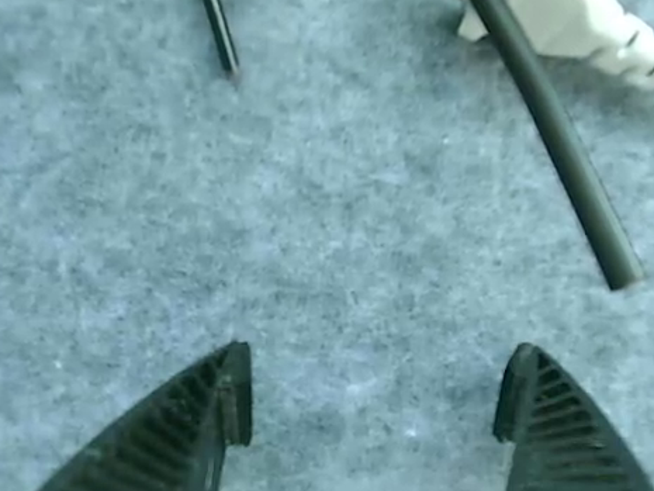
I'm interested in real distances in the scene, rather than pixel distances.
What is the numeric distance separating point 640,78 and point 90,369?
118mm

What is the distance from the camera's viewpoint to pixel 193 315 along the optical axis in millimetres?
124

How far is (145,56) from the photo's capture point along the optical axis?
4.87 inches

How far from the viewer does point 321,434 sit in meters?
0.125

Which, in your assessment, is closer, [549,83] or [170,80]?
[549,83]

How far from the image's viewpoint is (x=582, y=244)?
0.125 metres

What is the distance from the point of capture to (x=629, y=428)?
126 millimetres

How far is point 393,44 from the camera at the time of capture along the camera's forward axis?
0.125 metres

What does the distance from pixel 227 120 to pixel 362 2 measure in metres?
0.035

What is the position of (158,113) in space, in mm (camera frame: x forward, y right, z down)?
(124, -33, -26)

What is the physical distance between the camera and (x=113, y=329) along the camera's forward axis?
12.4 cm

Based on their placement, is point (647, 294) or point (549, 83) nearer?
point (549, 83)

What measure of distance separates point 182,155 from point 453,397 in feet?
0.234

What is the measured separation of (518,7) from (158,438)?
0.093 meters

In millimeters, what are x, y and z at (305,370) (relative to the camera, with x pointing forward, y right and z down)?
(124, -4, 25)

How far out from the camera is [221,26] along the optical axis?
0.401ft

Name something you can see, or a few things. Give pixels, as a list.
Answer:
- black cord (532, 94)
